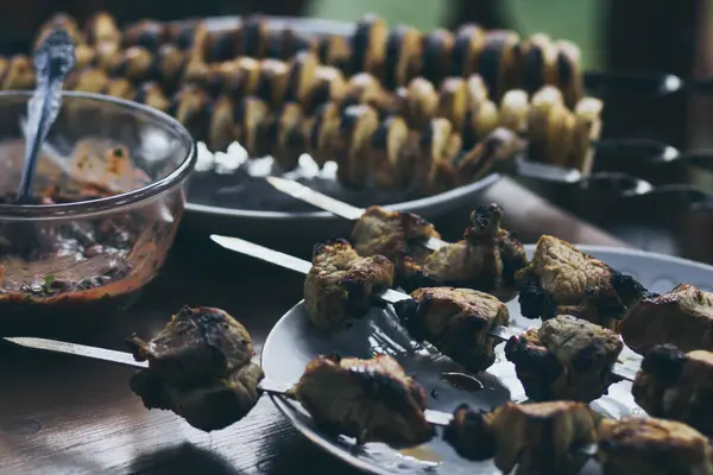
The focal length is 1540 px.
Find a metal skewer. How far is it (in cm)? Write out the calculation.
Location: (382, 295)
Opposite edges: (210, 238), (635, 377)
Size in pixels = √((635 − 210)² + (377 − 238)²) = 447 px
Actual size ≈ 20.5 cm
Distance = focal length × actual size / size in pixels = 1540 × 20.5 / 447 = 70.6 cm
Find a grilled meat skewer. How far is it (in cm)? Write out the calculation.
Location: (414, 314)
Opposite edges: (214, 239), (631, 374)
Size in pixels = √((631 − 214)² + (374 − 239)²) = 438 px
Actual size ≈ 18.7 cm
Distance = focal length × actual size / size in pixels = 1540 × 18.7 / 438 = 65.7 cm
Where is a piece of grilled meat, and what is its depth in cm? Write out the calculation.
Location: (365, 399)
Opposite edges: (301, 378), (433, 429)
Size in pixels = √((433 − 301)² + (429 − 378)²) = 142 px
Actual size ≈ 5.5 cm
Distance = focal length × actual size / size in pixels = 1540 × 5.5 / 142 = 59.6 cm
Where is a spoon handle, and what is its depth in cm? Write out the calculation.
Location: (45, 99)
Opposite edges: (21, 202), (62, 29)
Size in pixels = √((62 − 21)² + (202 − 29)²) = 178 px
Actual size ≈ 9.5 cm
Distance = focal length × actual size / size in pixels = 1540 × 9.5 / 178 = 82.2 cm
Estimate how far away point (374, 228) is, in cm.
73.8
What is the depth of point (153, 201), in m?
0.723
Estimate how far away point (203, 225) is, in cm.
81.7
